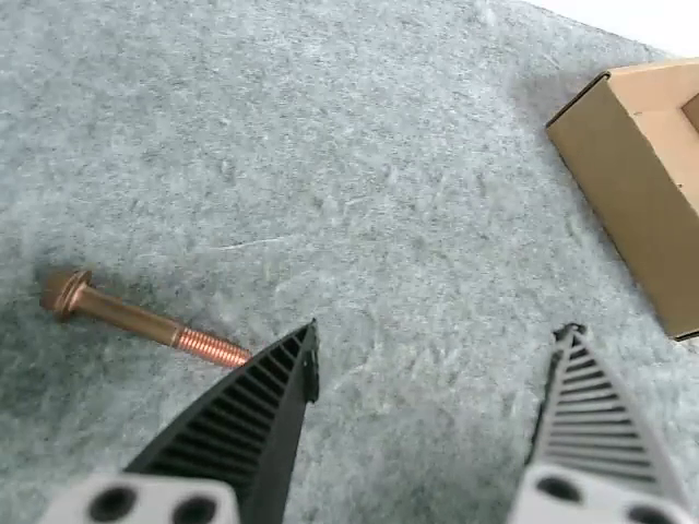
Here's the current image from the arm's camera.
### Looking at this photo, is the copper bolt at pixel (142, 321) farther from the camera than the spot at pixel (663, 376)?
No.

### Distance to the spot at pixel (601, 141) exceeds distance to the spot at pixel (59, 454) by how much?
About 0.122 meters.

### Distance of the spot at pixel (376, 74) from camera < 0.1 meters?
No.

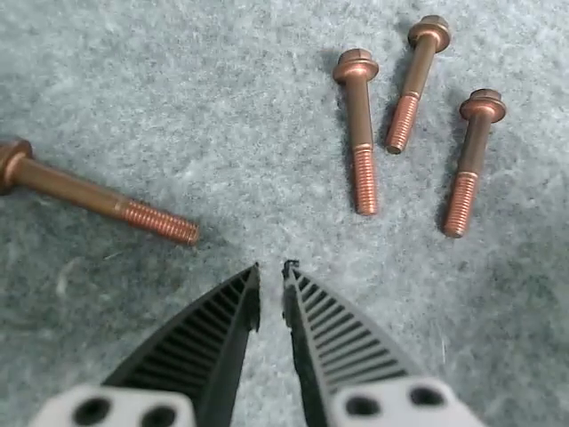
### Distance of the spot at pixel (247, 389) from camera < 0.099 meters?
No.

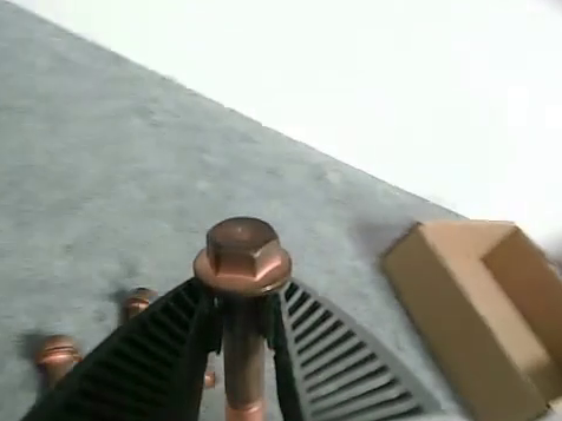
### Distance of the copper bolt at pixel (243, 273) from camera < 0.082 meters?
No.

